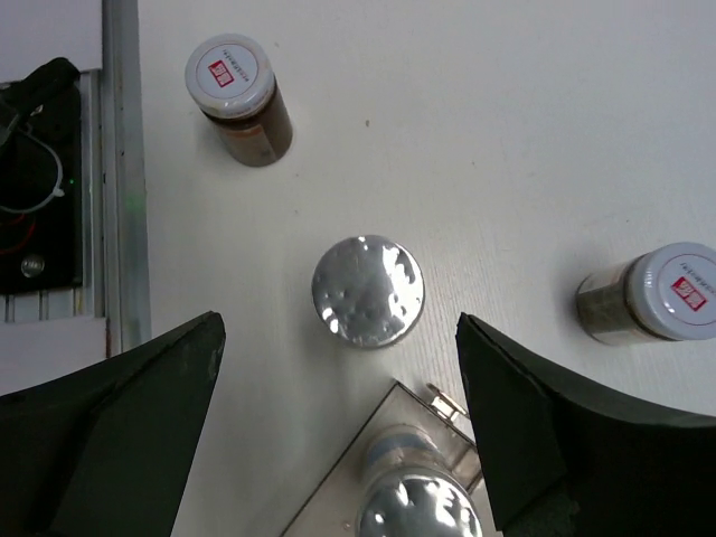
Laterally, the brown-filled jar located at column 229, row 77 lies away from the gripper tips by 8.5 centimetres to the left.
From where the picture was taken, the brown-filled jar located at column 229, row 77 is about 30.5 centimetres away.
